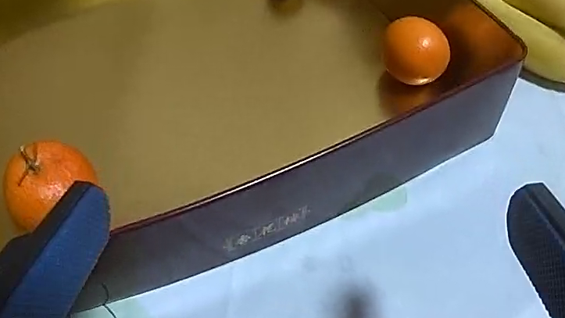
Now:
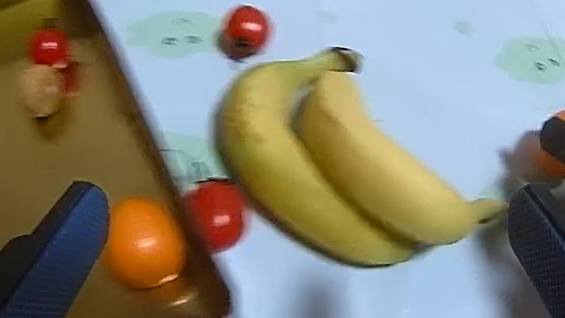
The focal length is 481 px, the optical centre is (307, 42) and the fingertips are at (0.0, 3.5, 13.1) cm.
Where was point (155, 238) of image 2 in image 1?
[433, 40]
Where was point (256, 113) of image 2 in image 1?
out of view
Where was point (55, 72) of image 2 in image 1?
out of view
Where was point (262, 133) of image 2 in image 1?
out of view
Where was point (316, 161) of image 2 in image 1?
[525, 8]
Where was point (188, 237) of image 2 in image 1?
[451, 44]
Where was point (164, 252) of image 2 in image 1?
[438, 50]
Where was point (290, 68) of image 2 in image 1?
out of view
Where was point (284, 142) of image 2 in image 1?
[499, 0]
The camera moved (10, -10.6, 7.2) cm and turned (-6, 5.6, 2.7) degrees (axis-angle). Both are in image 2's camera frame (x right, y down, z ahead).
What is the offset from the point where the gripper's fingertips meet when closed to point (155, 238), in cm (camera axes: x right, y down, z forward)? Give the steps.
In image 1: (433, 40)
Lens distortion: too large to triangulate
Depth by eye ≈ 16.9 cm
Right of the camera ≈ -5.9 cm
Down from the camera ≈ 7.6 cm
Offset = (right, down, depth) - fingertips = (-5.9, 7.6, 16.9) - (0.0, 3.5, 13.1) = (-5.9, 4.1, 3.8) cm
Is that point where the fingertips would close? no
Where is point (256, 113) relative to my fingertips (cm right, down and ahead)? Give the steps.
In image 1: out of view, so can't triangulate
Depth by eye ≈ 22.4 cm
Right of the camera = (x - centre x) · depth / focal length = (256 - 307) · 22.4 / 481 = -2.4 cm
Down from the camera = (y - centre y) · depth / focal length = (113 - 42) · 22.4 / 481 = 3.3 cm
Offset = (right, down, depth) - fingertips = (-2.4, 3.3, 22.4) - (0.0, 3.5, 13.1) = (-2.4, -0.2, 9.3) cm
Is that point where the fingertips would close? no
